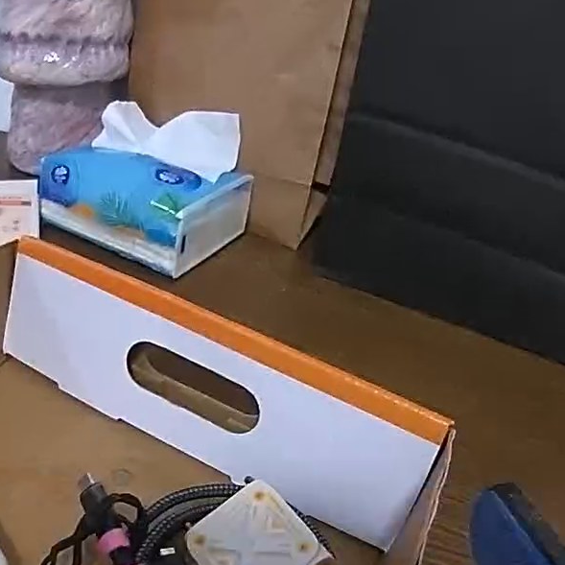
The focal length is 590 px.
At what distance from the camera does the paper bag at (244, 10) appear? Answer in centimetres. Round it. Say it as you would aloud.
forty-two centimetres
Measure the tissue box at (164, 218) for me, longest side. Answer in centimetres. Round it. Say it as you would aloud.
sixteen centimetres
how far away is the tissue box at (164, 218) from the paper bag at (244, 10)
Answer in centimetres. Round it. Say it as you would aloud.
nineteen centimetres
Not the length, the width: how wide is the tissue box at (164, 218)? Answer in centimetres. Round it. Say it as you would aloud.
seven centimetres
